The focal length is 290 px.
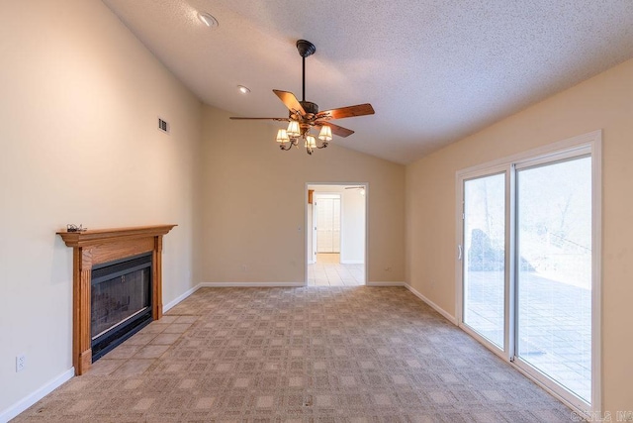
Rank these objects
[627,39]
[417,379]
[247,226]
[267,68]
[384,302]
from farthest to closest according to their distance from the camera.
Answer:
[247,226] > [384,302] > [267,68] > [417,379] > [627,39]

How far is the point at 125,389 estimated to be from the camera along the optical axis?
2.39 meters

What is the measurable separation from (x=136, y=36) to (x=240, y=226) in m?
3.37

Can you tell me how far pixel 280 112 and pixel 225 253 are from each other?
291cm

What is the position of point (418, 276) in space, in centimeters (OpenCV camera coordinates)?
(185, 118, 518)

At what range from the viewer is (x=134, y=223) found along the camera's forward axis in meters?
3.54

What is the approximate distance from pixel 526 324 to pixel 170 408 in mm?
3187

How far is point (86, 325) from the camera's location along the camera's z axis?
2.69m

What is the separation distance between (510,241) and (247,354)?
291cm

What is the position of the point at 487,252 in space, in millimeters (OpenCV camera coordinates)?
(1993, 474, 3348)

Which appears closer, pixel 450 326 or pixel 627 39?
pixel 627 39

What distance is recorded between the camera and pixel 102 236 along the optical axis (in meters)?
2.80

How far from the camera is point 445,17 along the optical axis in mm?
1831

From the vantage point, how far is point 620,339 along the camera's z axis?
5.86 feet

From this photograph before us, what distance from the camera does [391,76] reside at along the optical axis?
270 centimetres

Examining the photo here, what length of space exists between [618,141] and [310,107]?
2.12m

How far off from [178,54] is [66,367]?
3.64m

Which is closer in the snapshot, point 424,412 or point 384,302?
point 424,412

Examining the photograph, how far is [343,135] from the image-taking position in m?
3.03

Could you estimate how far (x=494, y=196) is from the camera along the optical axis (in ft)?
10.5

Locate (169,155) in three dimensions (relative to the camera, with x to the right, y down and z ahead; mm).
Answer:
(-2280, -875, 4449)

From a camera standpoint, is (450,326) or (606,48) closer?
(606,48)

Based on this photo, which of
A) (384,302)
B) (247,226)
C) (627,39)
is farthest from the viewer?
(247,226)
